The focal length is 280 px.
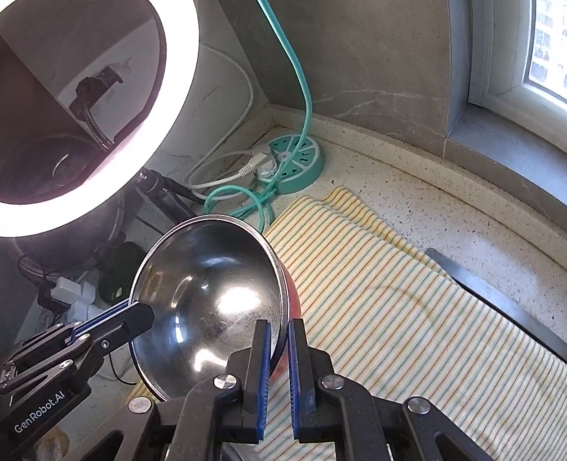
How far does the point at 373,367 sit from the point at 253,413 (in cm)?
22.0

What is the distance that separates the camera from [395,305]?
0.272m

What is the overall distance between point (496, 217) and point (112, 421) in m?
0.430

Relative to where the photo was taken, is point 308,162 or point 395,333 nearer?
point 395,333

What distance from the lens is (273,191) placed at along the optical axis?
16.95 inches

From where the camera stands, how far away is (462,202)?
33.8 cm

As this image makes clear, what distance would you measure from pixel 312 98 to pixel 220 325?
0.399 metres

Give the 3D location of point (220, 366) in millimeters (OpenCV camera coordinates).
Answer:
(-39, 83, 153)

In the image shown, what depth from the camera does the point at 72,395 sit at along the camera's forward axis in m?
0.082

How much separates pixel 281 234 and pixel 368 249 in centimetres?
11.2

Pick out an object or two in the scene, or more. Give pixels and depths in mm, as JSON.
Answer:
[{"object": "striped cloth", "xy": [412, 325], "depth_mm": 254}]

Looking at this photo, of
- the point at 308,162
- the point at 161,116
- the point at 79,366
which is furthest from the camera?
the point at 308,162

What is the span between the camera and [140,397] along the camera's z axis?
62mm

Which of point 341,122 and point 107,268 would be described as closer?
point 341,122

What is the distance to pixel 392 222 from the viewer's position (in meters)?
0.358

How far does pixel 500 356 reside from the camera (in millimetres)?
200

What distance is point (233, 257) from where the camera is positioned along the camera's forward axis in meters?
0.169

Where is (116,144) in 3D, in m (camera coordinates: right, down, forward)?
(-0.160, -0.086, 0.224)
